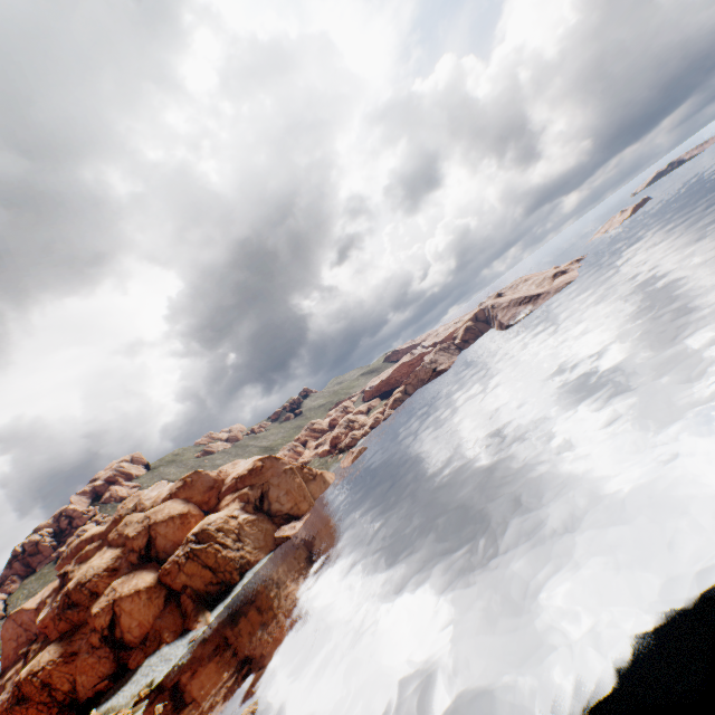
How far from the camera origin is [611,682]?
19.7 meters

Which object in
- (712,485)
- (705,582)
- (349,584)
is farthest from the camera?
(349,584)

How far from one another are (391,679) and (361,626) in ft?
31.1

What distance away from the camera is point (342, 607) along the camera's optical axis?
44.6m

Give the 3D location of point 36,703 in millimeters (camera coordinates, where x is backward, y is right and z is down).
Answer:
(-71250, -64014, 68912)

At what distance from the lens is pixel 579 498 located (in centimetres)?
3325

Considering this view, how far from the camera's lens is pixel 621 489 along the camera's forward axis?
30.8m

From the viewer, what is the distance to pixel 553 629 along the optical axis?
80.1ft

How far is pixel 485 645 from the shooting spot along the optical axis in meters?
26.9

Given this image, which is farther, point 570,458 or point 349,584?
point 349,584

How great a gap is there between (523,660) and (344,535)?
44189 millimetres

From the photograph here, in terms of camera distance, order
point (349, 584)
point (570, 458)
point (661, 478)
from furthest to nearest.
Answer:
point (349, 584)
point (570, 458)
point (661, 478)

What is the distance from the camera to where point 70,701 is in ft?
240

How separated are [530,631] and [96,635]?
96.2 metres

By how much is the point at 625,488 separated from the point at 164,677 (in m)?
80.8

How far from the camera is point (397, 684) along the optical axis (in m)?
29.2

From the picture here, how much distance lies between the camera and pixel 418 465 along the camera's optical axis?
70.1 metres

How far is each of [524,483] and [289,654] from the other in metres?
35.1

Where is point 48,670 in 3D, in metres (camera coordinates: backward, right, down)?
(-73.44, -63.45, 64.37)

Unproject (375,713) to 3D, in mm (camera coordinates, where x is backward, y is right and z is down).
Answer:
(-28156, 1452, 28024)

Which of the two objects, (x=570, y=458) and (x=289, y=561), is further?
(x=289, y=561)

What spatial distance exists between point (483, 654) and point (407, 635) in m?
9.09
